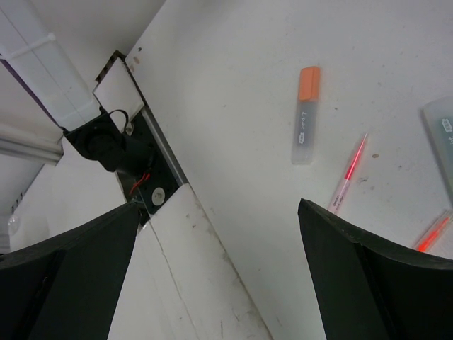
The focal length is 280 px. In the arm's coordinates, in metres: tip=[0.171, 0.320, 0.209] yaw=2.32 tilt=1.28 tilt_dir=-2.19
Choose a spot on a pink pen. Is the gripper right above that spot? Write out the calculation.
Pink pen: pixel (340, 193)
Going straight down, the gripper lands at: (325, 237)
Offset right in the image ≈ 0.023 m
Offset up in the image ≈ 0.043 m
Image right, in the arm's axes = (cos(yaw), sin(yaw)) = (cos(2.32), sin(2.32)) = (-0.681, 0.732)
Image up, in the arm's axes = (-sin(yaw), cos(yaw)) = (-0.732, -0.681)
Move = offset right × image right + offset up × image up = 0.023 × (-0.681, 0.732) + 0.043 × (-0.732, -0.681) = (-0.047, -0.012) m
Goal = tip + move = (0.171, 0.320) + (-0.047, -0.012) = (0.124, 0.308) m
Length of the move = √((-0.047)² + (-0.012)²) = 0.049 m
Lined up (within 0.02 m)? 0.049 ≥ 0.02, so no
